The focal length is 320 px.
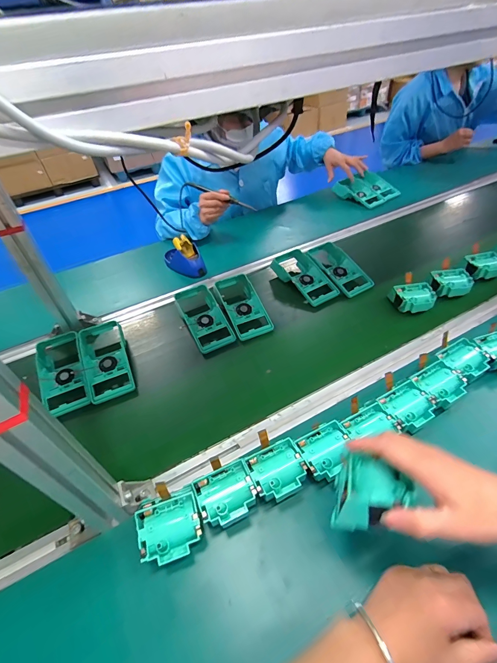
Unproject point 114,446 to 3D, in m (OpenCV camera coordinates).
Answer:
(-0.215, 0.184, 0.516)

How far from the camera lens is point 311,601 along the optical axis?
357 millimetres

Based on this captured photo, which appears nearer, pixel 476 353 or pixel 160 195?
pixel 476 353

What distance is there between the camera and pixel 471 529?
27.2 centimetres

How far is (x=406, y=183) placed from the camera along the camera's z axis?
1475mm

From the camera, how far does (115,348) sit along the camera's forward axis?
733 mm

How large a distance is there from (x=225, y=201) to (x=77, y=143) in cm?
73.1

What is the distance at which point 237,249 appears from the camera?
120.5cm

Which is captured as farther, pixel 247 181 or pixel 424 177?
pixel 424 177

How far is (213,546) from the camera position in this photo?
40.6 cm

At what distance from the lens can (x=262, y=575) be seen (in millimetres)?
373

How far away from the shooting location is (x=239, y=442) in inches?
20.06

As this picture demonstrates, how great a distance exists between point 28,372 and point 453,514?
68.5 cm

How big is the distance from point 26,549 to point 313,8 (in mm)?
650

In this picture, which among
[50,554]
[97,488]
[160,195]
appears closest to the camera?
[97,488]

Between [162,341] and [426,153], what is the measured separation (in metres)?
1.437

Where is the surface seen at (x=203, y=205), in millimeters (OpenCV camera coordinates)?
(-129, -356, 912)

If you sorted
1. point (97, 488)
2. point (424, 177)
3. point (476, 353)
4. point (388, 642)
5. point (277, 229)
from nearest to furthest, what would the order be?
1. point (388, 642)
2. point (97, 488)
3. point (476, 353)
4. point (277, 229)
5. point (424, 177)

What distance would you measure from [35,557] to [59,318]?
44.3 cm

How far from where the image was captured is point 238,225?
3.907 ft

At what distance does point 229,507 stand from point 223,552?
5.3 cm

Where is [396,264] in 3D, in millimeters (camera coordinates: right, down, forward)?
(740, -336, 1610)

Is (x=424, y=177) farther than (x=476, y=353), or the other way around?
(x=424, y=177)
